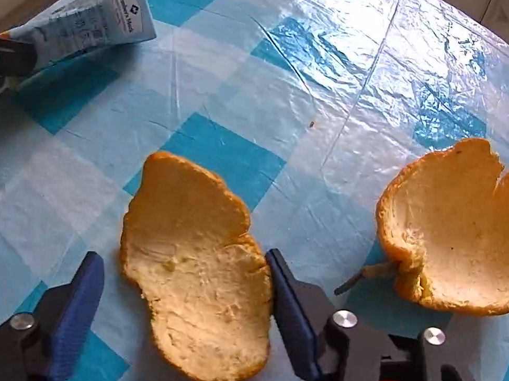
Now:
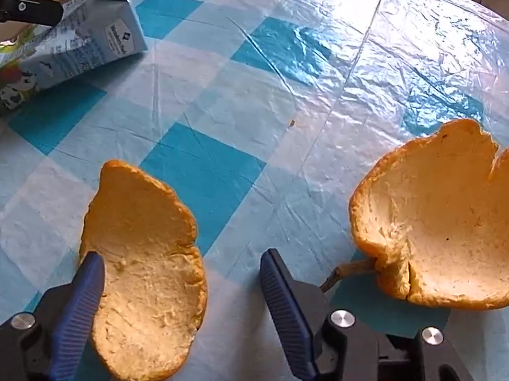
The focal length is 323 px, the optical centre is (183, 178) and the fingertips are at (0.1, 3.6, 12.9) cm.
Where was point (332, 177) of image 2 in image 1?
[349, 181]
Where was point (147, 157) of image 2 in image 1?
[165, 145]
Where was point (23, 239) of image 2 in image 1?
[24, 222]
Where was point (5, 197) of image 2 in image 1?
[5, 177]
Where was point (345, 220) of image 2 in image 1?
[362, 224]
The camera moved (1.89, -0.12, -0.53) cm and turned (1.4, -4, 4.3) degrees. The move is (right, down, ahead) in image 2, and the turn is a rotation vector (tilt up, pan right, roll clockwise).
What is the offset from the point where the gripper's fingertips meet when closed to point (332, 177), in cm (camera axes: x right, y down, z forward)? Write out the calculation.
Same point in image 1: (349, 181)
Lens distortion: too large to triangulate
Estimated depth ≈ 13.4 cm
Right of the camera ≈ 6.7 cm
Down from the camera ≈ 0.0 cm
From the fingertips = (right, down, depth) - fingertips = (6.7, 0.0, 13.4) - (0.1, 3.6, 12.9) = (6.6, -3.6, 0.5) cm
Between the fingers? no
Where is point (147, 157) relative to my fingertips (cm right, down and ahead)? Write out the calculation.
Same point in image 1: (165, 145)
Lens distortion: small
With the camera's turn undone = (165, 145) rotated by (-1.4, 4, -4.3) degrees = (185, 154)
Shift in x = 185 - 147 = 38 px
Pixels from centre = 185 - 183 = 2 px
Depth = (focal length * move right - pixels from centre * move ahead) / shift = (323 * 1.89 - 2 * (-0.53)) / 38 = (610.47 - (-1.06)) / 38 = 611.53 / 38 = 16.1 cm
Right of the camera = (x - centre x) * depth / focal length = (147 - 183) * 16.1 / 323 = -1.8 cm
Down from the camera = (y - centre y) * depth / focal length = (157 - 178) * 16.1 / 323 = -1.0 cm
From the fingertips = (right, down, depth) - fingertips = (-1.8, -1.0, 16.1) - (0.1, 3.6, 12.9) = (-1.9, -4.6, 3.2) cm
Between the fingers? no
